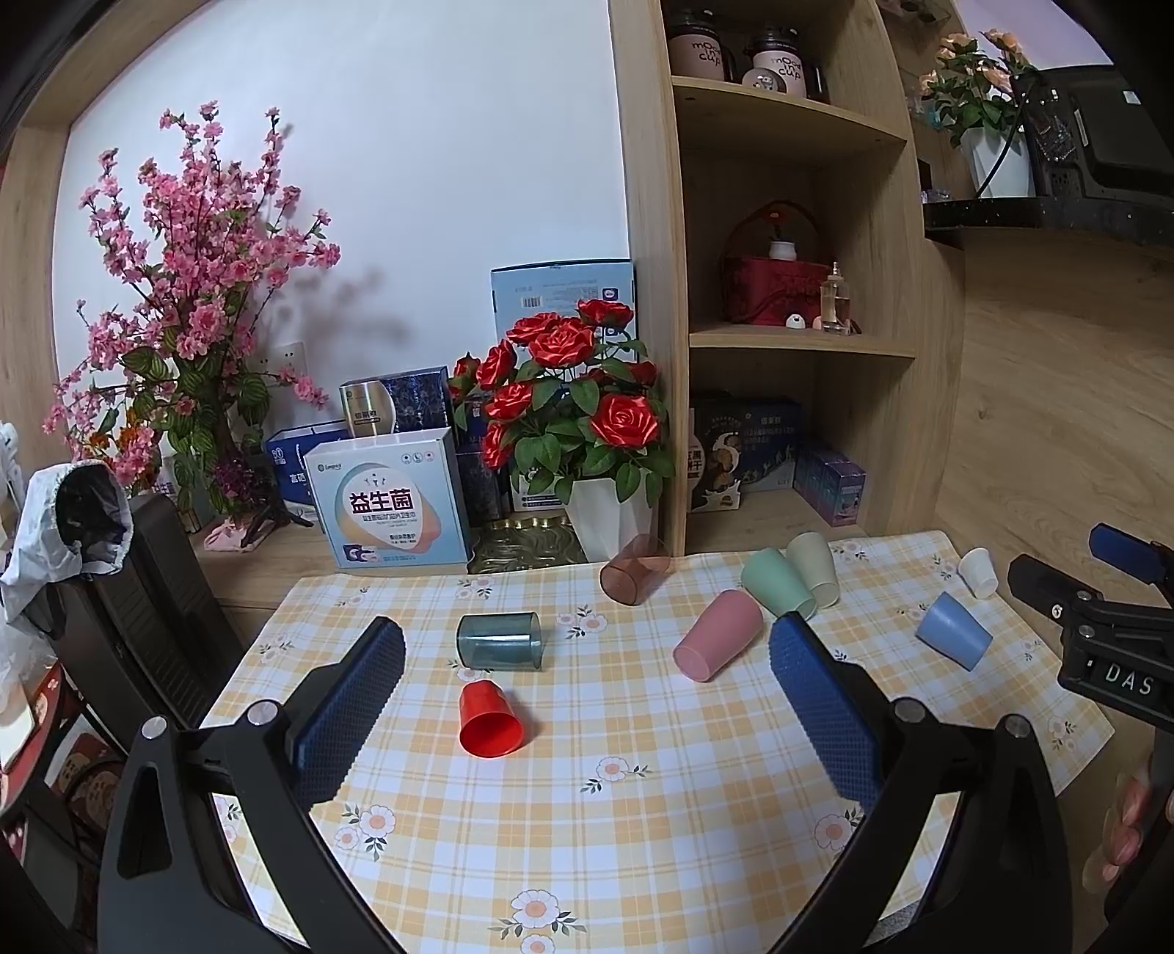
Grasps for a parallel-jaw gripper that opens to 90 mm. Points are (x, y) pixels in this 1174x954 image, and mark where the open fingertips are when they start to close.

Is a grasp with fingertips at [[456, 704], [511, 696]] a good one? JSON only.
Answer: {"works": true}

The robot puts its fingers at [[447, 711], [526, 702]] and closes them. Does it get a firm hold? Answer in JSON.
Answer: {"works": true}

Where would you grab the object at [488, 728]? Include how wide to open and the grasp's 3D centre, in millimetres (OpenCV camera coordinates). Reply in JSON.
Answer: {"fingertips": [[453, 721], [518, 703]], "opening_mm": 72, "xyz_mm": [-101, 232, 417]}

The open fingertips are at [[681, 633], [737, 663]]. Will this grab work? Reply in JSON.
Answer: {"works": true}

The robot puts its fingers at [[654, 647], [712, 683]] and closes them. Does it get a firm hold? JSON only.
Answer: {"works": false, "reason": "off_balance"}

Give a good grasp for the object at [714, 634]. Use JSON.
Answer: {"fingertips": [[701, 610], [750, 646]]}

